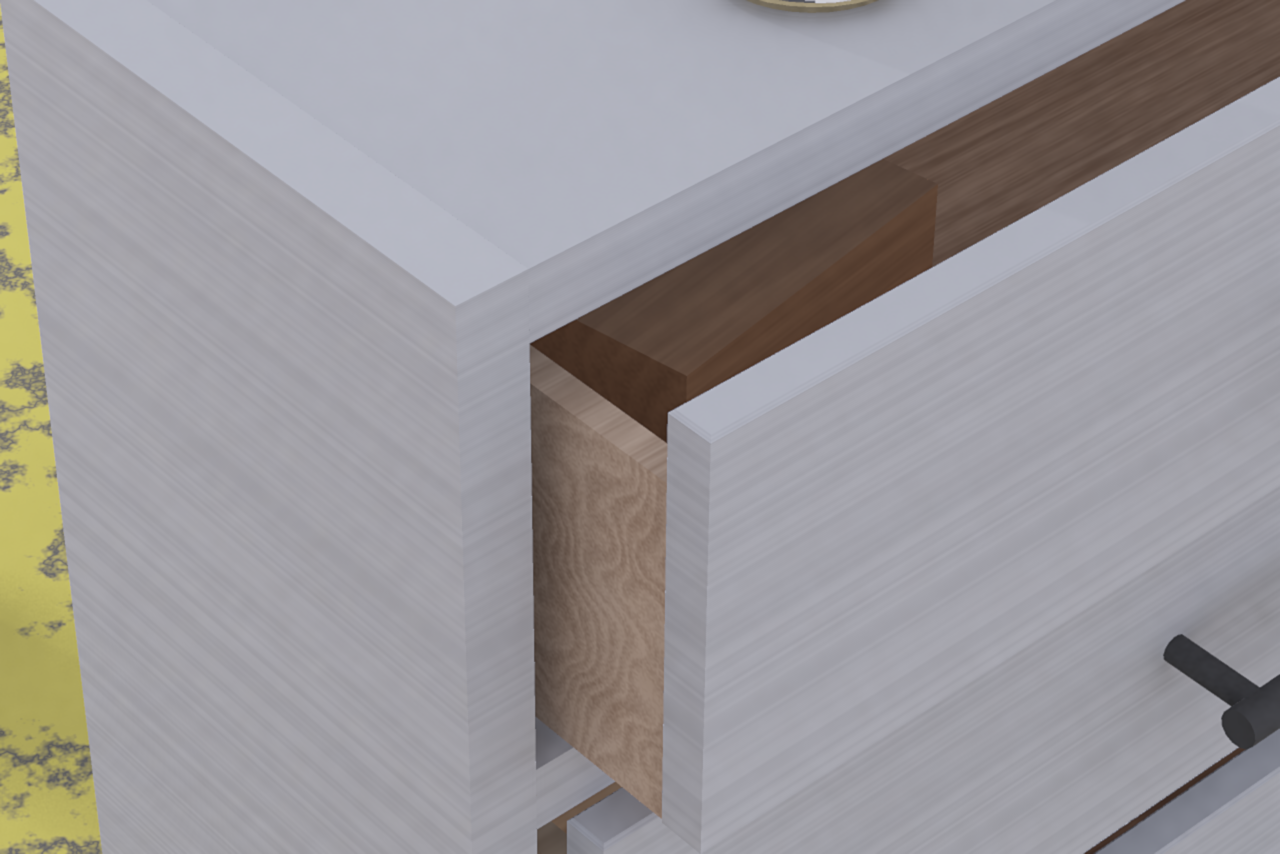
In camera coordinates, pixel (311,618) has a depth of 79.0 cm.
In camera coordinates, pixel (357,548) has a depth of 76.0 cm.
In camera coordinates, pixel (365,697) has a depth of 78.6 cm.
In camera coordinates, pixel (502,825) has a depth of 78.1 cm.
In camera coordinates, pixel (1212,249) has a depth of 77.9 cm.
